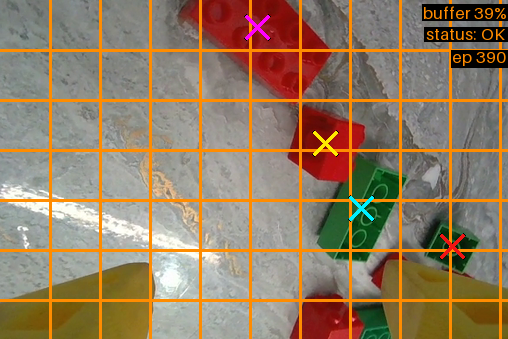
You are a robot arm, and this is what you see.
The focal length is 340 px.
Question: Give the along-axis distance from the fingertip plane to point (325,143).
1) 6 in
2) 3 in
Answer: 2)

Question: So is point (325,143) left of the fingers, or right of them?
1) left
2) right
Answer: 2)

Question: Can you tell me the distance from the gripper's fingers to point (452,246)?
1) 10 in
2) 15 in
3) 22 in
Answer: 1)

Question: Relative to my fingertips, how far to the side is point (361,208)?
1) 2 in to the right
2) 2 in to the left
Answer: 1)

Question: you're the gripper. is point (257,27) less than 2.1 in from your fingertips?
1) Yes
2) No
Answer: 2)

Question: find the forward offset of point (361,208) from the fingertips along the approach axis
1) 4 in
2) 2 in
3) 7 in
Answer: 1)

